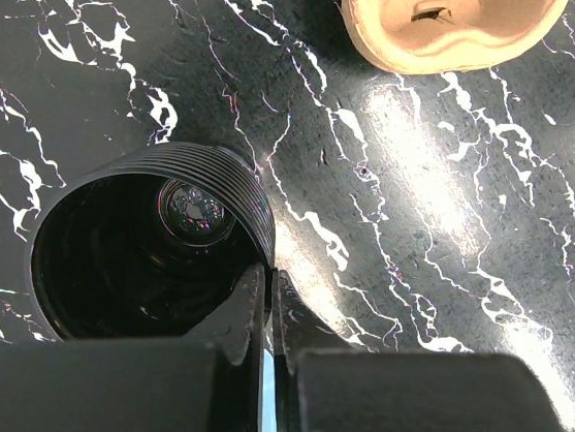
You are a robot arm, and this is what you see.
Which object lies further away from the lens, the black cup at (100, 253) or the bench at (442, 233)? The bench.
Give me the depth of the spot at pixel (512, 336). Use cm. 32.0 cm.
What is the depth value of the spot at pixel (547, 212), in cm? 29.2 cm.
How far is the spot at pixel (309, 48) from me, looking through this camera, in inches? 10.2 in.
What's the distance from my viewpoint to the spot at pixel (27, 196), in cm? 28.2 cm.
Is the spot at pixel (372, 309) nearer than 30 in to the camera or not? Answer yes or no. Yes.
